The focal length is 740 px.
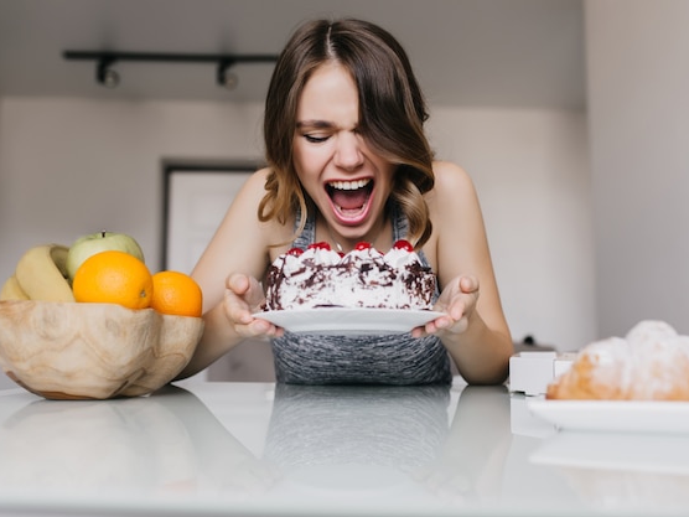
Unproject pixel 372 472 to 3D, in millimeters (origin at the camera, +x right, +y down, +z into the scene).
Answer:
(15, 116, 400)

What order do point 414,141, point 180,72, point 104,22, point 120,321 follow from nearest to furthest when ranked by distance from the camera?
point 120,321, point 414,141, point 104,22, point 180,72

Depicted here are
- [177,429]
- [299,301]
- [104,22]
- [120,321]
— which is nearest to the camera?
[177,429]

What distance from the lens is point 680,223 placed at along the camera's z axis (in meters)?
2.15

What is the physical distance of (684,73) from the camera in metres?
2.12

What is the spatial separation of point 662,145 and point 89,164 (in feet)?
13.4

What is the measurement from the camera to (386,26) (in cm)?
396

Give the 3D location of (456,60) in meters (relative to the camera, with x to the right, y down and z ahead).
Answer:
(0.68, -1.19, 4.43)

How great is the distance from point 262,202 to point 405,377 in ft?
1.39

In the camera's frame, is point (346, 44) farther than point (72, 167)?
No

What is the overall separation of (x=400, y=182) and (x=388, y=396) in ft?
1.82

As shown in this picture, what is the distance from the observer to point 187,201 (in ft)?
17.8

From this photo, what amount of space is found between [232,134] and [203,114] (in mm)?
250

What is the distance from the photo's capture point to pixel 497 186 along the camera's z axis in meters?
5.35

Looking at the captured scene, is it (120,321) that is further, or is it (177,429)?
(120,321)

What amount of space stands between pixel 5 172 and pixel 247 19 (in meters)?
2.37

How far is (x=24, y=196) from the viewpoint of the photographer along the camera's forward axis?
205 inches

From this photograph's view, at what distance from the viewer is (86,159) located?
5256mm

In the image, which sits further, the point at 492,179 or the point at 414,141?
the point at 492,179

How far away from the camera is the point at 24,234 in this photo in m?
5.18

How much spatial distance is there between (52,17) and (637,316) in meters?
3.21

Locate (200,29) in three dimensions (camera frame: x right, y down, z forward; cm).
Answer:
(-78, -125, 401)

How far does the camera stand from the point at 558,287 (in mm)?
5265
